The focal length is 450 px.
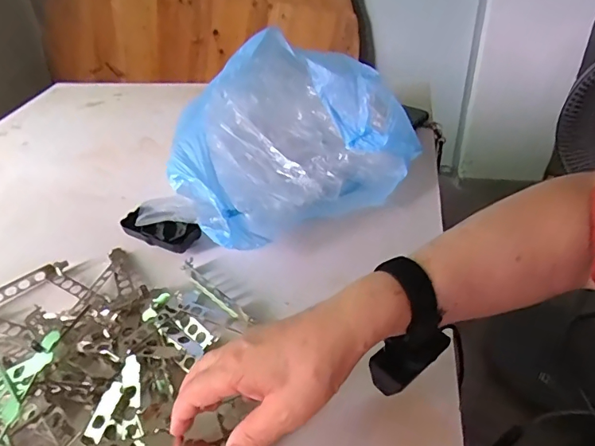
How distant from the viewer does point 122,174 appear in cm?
75.9

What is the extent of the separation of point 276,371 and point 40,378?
0.24 meters

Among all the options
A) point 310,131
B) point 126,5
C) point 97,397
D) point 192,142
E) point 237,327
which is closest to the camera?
point 97,397

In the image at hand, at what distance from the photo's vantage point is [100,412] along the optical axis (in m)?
0.40

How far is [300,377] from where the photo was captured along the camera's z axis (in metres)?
0.30

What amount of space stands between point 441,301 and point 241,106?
422 mm

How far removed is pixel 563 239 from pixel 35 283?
1.855ft

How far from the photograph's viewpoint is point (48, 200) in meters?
0.71

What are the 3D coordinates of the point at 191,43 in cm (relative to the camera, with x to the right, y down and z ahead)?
(-36.6, -61.9, 156.0)

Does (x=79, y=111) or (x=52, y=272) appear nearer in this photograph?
(x=52, y=272)

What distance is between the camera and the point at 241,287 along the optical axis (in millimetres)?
549

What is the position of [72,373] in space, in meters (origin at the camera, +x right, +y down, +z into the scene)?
(-0.222, 0.149, 0.448)

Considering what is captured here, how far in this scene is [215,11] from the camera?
151.6 centimetres

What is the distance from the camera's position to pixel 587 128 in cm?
75.5

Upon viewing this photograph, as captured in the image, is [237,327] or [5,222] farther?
[5,222]

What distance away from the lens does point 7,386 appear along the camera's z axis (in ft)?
1.30

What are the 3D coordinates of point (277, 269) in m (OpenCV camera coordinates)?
(-0.025, 0.057, 0.550)

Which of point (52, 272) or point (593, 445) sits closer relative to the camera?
point (593, 445)

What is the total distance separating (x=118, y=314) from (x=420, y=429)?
32.4 centimetres

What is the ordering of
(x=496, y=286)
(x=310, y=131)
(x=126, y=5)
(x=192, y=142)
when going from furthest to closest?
(x=126, y=5) → (x=310, y=131) → (x=192, y=142) → (x=496, y=286)

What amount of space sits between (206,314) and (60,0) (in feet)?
4.66

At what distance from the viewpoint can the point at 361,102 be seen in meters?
0.58

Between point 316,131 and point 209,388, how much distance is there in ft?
1.29
